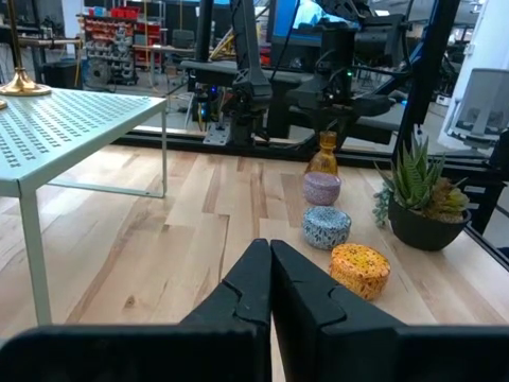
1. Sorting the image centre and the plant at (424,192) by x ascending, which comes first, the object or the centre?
The centre
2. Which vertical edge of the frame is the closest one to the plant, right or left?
Right
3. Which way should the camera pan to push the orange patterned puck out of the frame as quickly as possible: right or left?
Left
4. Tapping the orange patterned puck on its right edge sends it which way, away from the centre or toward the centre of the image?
Toward the centre
